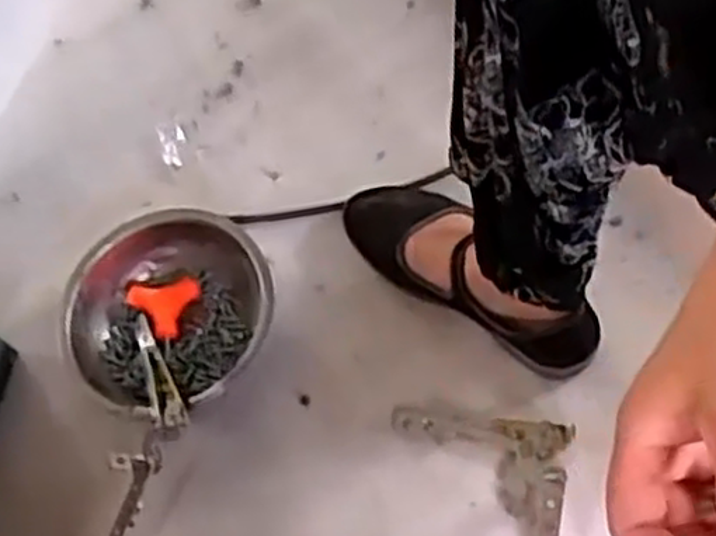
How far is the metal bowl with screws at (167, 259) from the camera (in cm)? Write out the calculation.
Edge pixels: (62, 311), (273, 311)
Actual span ≈ 18.0 cm
Span in the image = 273 − 62 = 211 px
Focal length ≈ 970 px
Distance = focal length × actual span ÷ span in the image = 970 × 18.0 ÷ 211 = 82.7 cm
